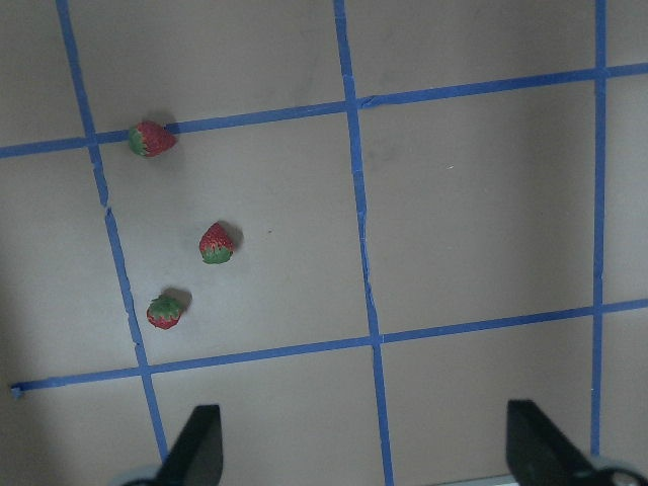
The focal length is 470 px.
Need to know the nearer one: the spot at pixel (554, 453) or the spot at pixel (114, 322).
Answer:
the spot at pixel (554, 453)
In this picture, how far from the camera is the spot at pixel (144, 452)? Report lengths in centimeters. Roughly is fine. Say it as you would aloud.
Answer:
fifty-one centimetres
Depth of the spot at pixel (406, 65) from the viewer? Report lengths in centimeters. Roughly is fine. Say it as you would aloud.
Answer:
forty-three centimetres
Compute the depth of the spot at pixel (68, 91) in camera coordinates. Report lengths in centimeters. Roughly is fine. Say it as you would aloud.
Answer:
forty-three centimetres
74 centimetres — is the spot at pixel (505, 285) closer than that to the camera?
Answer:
yep
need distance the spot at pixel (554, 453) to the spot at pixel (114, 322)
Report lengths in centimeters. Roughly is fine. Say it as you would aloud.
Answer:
forty-five centimetres
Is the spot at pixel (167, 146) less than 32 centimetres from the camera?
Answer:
nope
